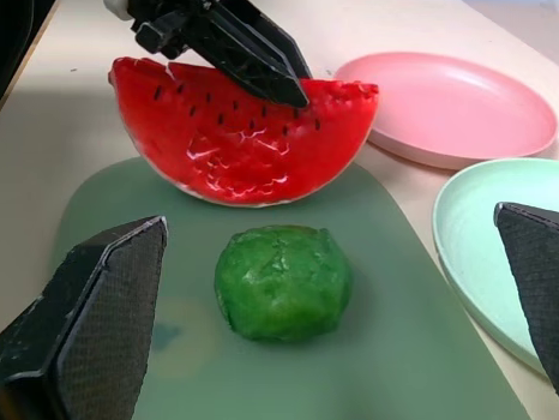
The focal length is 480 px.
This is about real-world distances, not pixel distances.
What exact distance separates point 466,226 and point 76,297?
0.278 meters

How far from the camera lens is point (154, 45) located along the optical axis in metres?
0.247

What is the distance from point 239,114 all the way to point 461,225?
156 millimetres

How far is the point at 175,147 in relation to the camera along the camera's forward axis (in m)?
0.277

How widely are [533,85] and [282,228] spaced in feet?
1.409

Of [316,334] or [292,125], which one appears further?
[292,125]

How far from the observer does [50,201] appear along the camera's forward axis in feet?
0.968

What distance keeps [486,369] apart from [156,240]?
19.2 centimetres

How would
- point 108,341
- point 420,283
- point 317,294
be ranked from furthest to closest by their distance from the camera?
point 420,283 > point 317,294 > point 108,341

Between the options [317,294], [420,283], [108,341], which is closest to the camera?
[108,341]

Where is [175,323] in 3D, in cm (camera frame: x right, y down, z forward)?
(-5.0, 5.4, 23.1)

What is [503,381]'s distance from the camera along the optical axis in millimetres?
222

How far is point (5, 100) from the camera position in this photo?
38.6 cm

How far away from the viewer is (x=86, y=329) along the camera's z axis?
0.065 metres

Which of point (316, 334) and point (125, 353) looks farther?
point (316, 334)

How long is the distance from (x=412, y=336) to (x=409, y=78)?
316 mm

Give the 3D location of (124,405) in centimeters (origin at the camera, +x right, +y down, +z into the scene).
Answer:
(-2.5, 3.1, 7.6)

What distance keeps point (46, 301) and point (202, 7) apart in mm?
207

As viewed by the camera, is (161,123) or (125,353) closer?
(125,353)

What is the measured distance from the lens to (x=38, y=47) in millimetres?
469

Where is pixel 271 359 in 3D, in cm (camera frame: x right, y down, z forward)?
(-0.4, 6.8, 22.0)

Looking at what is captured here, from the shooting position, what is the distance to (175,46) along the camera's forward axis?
0.268m

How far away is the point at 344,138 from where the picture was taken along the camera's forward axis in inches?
11.55
